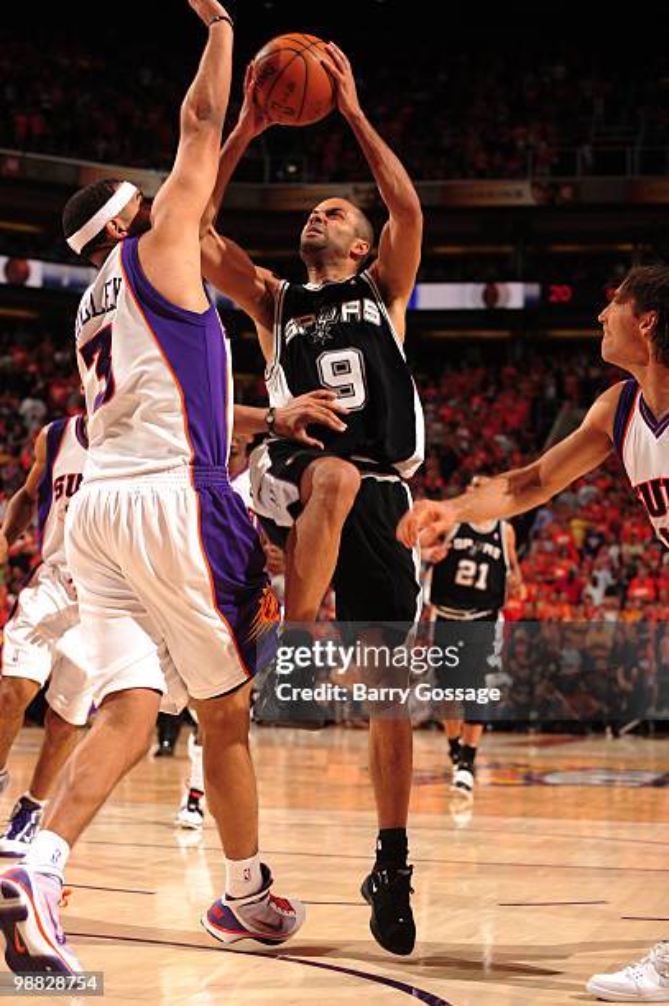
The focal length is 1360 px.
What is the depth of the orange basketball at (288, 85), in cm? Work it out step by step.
Edges: (293, 33), (293, 127)
Actual span: about 33.9 cm
Span in the image = 127 - 33 = 94 px
Distance = focal length * actual span / span in the image = 1360 * 33.9 / 94 = 490.5 cm
